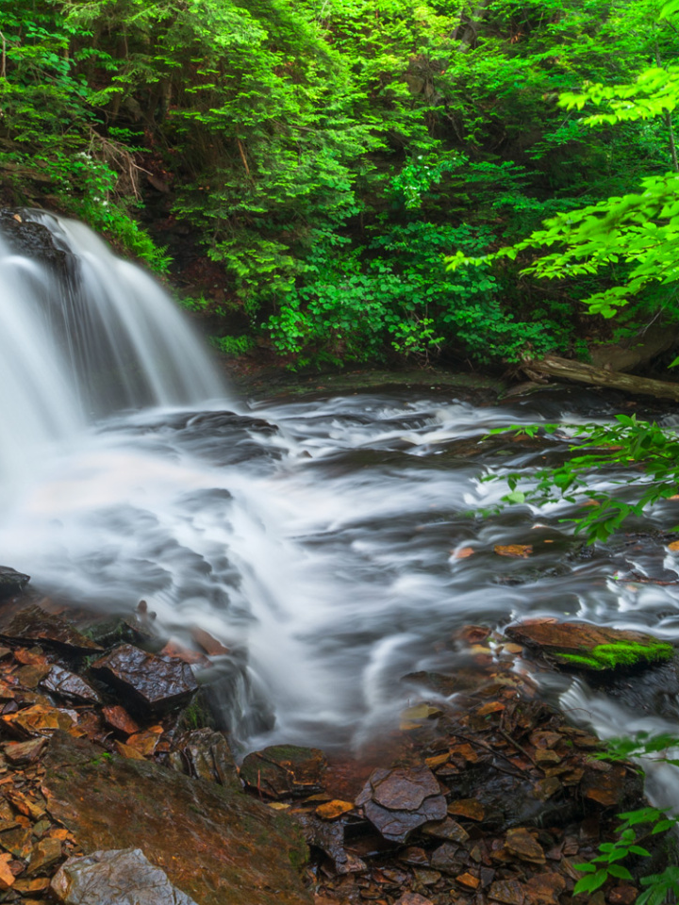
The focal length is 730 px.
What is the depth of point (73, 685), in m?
3.689
